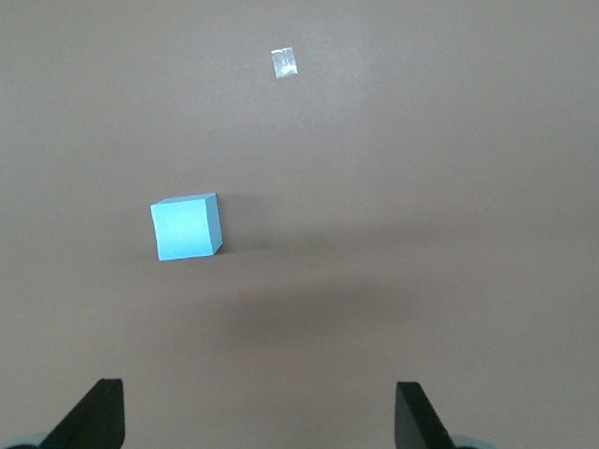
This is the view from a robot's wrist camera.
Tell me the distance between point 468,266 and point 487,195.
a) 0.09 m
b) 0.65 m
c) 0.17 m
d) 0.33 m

a

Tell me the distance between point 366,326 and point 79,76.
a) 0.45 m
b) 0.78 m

a

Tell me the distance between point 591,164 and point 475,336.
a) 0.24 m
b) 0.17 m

a

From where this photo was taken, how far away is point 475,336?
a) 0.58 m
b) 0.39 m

a

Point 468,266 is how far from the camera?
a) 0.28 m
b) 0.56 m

b

